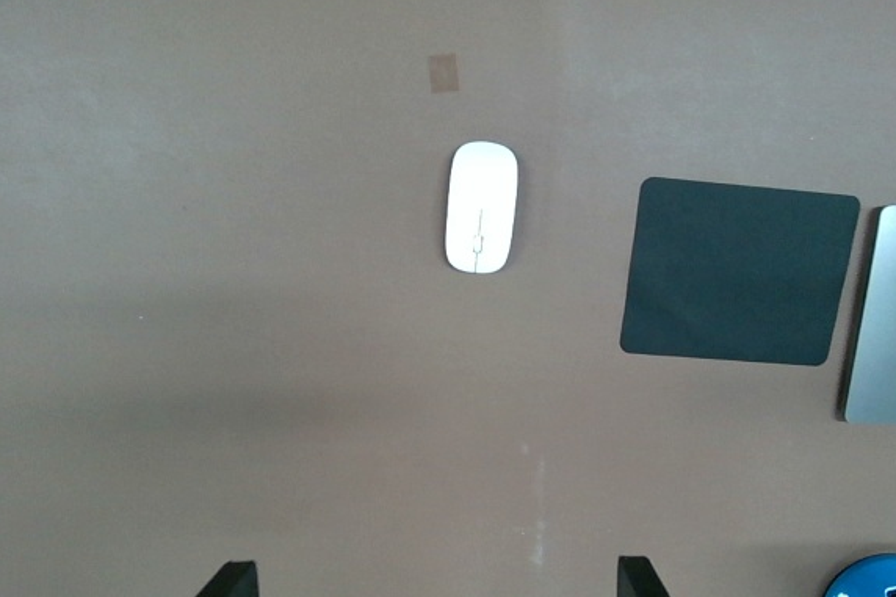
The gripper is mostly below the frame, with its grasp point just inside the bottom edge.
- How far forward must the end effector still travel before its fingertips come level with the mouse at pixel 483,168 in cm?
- 37 centimeters
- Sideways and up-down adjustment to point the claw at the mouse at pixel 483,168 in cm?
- 1 centimeter to the right, 18 centimeters up
